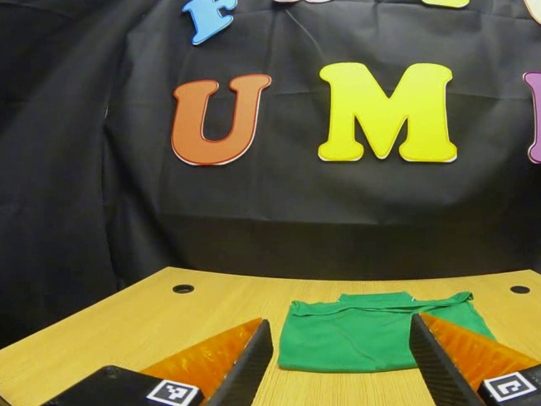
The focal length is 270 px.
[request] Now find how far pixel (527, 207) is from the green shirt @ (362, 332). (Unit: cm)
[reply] 57.6 cm
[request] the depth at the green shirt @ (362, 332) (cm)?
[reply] 37.3 cm
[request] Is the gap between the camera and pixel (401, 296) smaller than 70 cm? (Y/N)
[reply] Y
